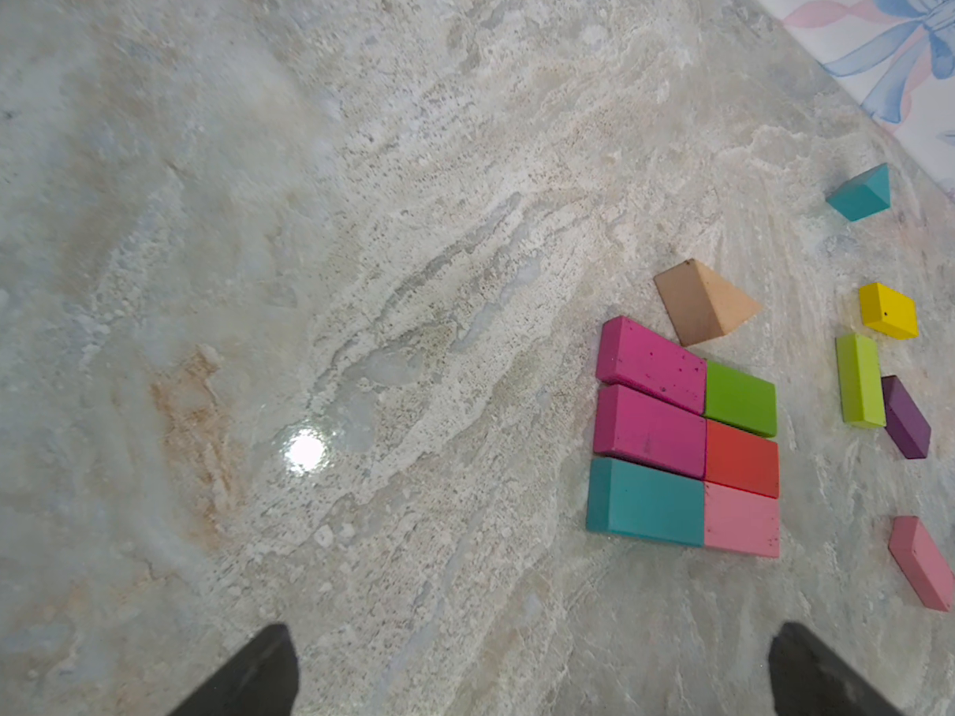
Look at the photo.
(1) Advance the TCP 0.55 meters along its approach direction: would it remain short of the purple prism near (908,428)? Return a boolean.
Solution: False
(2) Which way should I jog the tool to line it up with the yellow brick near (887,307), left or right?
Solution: Right.
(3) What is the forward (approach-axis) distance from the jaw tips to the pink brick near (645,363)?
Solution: 0.16 meters.
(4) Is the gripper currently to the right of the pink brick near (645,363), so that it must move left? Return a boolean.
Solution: False
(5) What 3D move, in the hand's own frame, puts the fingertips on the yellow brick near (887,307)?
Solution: 0.27 meters to the right, 0.07 meters down, 0.32 meters forward.
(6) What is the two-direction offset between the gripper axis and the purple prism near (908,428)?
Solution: 0.28 meters to the right, 0.14 meters down.
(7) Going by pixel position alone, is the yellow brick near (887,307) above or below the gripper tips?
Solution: Above.
